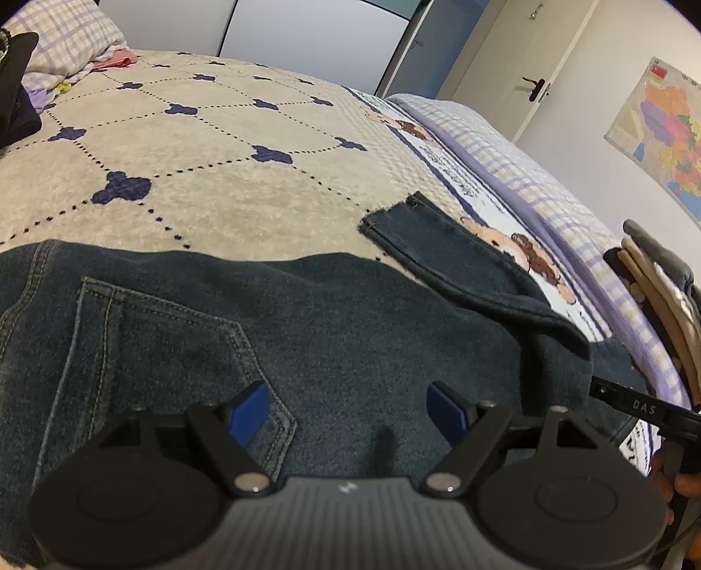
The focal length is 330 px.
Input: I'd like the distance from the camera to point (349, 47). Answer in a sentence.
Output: Judging by eye, point (349, 47) is 1284 millimeters from the camera.
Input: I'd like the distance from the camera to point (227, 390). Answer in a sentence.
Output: Judging by eye, point (227, 390) is 151 millimeters from the camera.
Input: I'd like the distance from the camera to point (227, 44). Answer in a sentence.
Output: Judging by eye, point (227, 44) is 1121 millimeters from the camera.
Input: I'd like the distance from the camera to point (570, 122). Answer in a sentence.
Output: Judging by eye, point (570, 122) is 1382 millimeters from the camera.
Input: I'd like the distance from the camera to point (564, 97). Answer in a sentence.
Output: Judging by eye, point (564, 97) is 1365 millimeters from the camera.
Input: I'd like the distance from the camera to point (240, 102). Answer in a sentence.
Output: Judging by eye, point (240, 102) is 534 millimeters from the camera.
